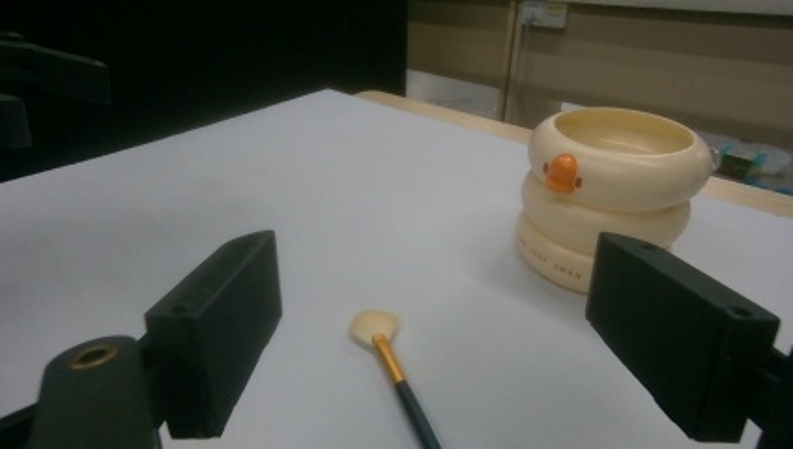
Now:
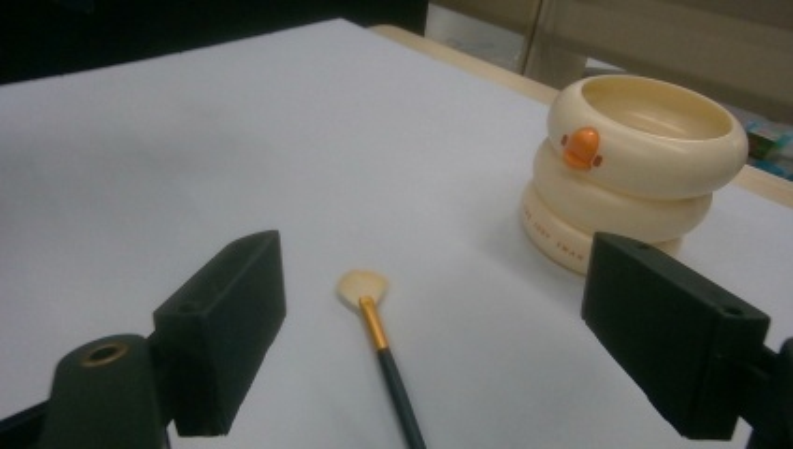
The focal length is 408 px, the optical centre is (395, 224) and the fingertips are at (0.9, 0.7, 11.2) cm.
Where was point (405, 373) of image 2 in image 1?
[424, 403]
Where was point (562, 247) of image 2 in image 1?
[559, 269]
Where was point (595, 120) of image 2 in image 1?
[571, 147]
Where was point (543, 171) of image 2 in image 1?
[531, 200]
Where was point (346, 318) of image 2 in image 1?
[362, 357]
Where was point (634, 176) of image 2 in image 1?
[614, 192]
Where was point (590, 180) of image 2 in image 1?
[574, 201]
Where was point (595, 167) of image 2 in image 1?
[577, 188]
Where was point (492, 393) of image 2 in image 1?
[511, 415]
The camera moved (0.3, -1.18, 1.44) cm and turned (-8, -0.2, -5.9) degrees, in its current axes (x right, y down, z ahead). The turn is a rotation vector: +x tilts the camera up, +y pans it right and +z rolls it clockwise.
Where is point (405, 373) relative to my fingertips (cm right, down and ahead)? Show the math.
Same point in image 1: (424, 403)
Lens distortion: small
Corrected for the turn = (424, 403) rotated by (8, 0.2, 5.9) degrees = (409, 341)
Parallax in y = 341 - 373 = -32 px
Pixels from centre = 341 - 224 = 117 px
Depth = (focal length × move down - pixels from centre × move ahead) / parallax = (408 × (-1.18) - 117 × 1.44) / (-32) = (-481.44 - 168.48) / (-32) = -649.92 / (-32) = 20.3 cm
Right of the camera = (x - centre x) × depth / focal length = (405 - 395) × 20.3 / 408 = 0.5 cm
Down from the camera = (y - centre y) × depth / focal length = (373 - 224) × 20.3 / 408 = 7.4 cm
Offset = (right, down, depth) - fingertips = (0.5, 7.4, 20.3) - (0.9, 0.7, 11.2) = (-0.4, 6.7, 9.1) cm
Would closing now pinch that exact spot? no
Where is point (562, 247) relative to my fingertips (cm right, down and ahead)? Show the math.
Same point in image 1: (559, 269)
Lens distortion: small, but the point shifts too little to triangulate reliably
Depth by eye ≈ 25.1 cm
Right of the camera = (x - centre x) × depth / focal length = (562 - 395) × 25.1 / 408 = 10.3 cm
Down from the camera = (y - centre y) × depth / focal length = (247 - 224) × 25.1 / 408 = 1.4 cm
Offset = (right, down, depth) - fingertips = (10.3, 1.4, 25.1) - (0.9, 0.7, 11.2) = (9.4, 0.7, 13.9) cm
Would closing now pinch that exact spot? no
